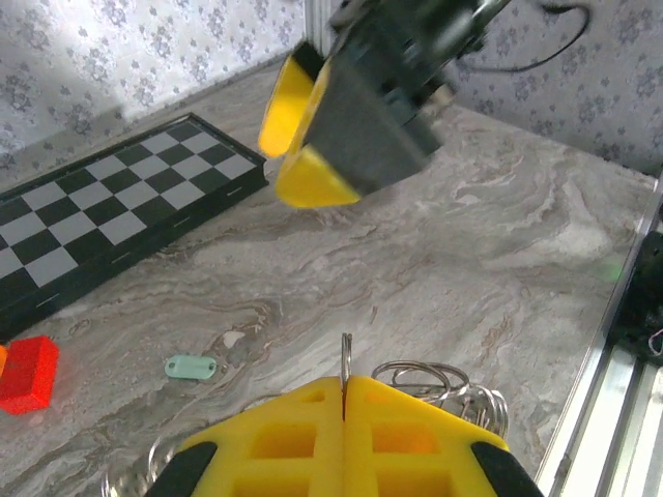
Query: Need to know the nearer one: point (312,110) or point (154,154).
1) point (312,110)
2) point (154,154)
Result: 1
Query: Estimate the camera's range to point (345,147).
1) 16.9 cm
2) 119.0 cm
3) 62.1 cm
4) 32.4 cm
Result: 1
Query: what's the real distance point (312,110) to point (345,147)
Result: 2.0 cm
Query: Estimate, in the real 3D scene, the distance from point (112,197) to point (440,424).
1) 350.3 cm
2) 52.1 cm
3) 98.4 cm
4) 185.7 cm
Result: 2
Query: What is the direct line distance between point (406,267) and point (521,318)?
1) 42.4 cm
2) 13.5 cm
3) 23.9 cm
4) 7.6 cm
Result: 2
Query: Work out how far point (406,267) is from the camera's viewpoint.
1) 47.8 cm
2) 21.9 cm
Result: 1
Query: Point (112,197) or point (440,424): which one is farther away from the camera?
1) point (440,424)
2) point (112,197)
Result: 2
